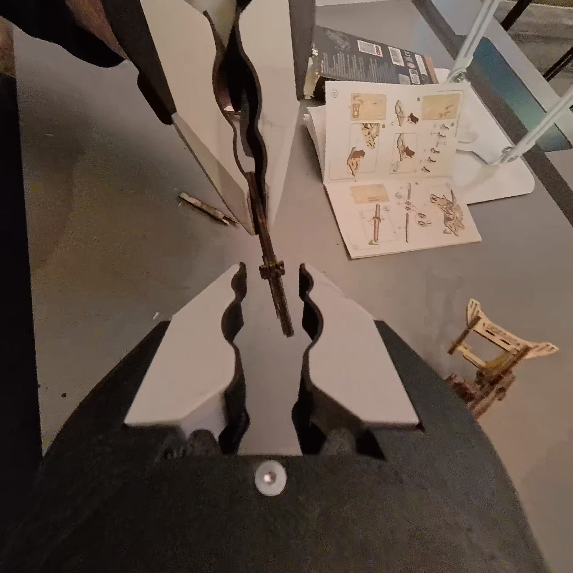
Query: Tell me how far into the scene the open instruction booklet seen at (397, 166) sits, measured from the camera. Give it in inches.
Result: 12.0
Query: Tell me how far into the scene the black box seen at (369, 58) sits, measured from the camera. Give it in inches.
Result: 13.3
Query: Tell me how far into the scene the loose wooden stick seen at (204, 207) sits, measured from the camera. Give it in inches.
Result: 9.3
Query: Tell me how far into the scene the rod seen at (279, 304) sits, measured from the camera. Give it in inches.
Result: 5.9
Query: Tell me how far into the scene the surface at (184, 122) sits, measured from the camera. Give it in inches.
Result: 4.7
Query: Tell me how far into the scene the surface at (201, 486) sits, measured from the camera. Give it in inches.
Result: 1.8
